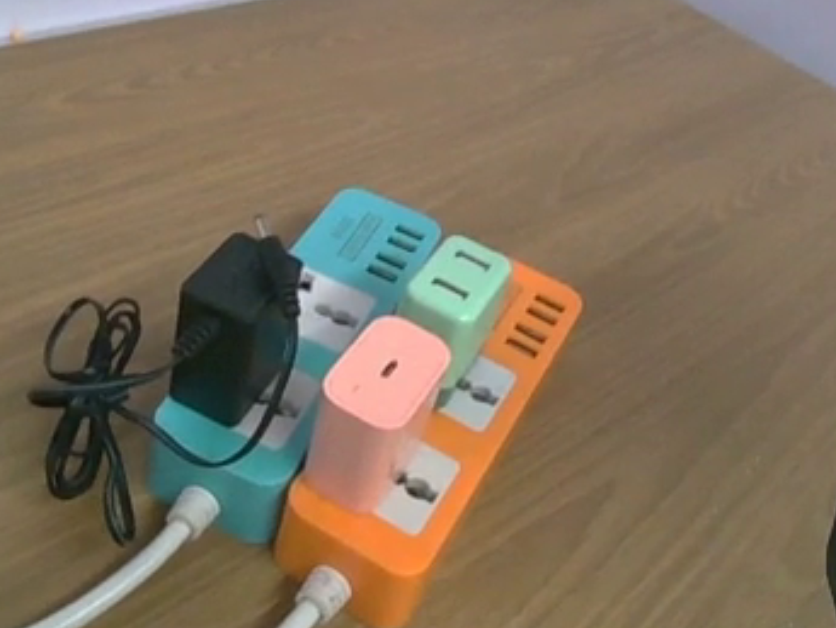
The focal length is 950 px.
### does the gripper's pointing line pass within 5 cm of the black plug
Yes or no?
no

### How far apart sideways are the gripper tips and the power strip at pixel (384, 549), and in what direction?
That's 0.4 cm left.

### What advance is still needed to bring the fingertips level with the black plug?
Around 16.7 cm to go.

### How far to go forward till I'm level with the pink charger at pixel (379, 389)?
That'd be 15.1 cm.

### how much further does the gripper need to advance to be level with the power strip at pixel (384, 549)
Around 13.6 cm forward.

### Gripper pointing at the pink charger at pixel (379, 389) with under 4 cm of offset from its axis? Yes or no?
no

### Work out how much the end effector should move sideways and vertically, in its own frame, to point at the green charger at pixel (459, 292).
The gripper should go 2.0 cm right and 9.0 cm down.

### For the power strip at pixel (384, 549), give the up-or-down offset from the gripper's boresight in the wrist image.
About 14.3 cm down.

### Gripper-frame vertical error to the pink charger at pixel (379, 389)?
The up/down offset of the pink charger at pixel (379, 389) from the tool axis, in the gripper's frame, is 9.6 cm down.

